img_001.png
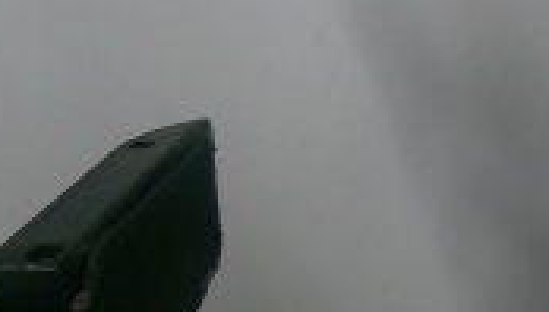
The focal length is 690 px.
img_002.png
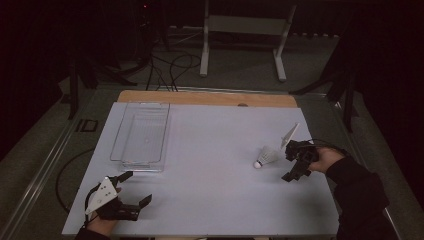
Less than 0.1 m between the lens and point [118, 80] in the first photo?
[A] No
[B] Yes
A
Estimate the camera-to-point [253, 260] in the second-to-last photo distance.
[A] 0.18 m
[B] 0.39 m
A
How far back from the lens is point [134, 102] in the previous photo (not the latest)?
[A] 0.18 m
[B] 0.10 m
A
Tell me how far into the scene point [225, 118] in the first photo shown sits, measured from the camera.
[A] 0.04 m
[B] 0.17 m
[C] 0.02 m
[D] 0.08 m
B
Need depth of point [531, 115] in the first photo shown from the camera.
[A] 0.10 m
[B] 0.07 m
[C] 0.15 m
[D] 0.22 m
C
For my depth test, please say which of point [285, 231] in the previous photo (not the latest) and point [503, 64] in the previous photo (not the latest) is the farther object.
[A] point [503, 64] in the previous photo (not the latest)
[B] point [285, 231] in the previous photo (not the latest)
B
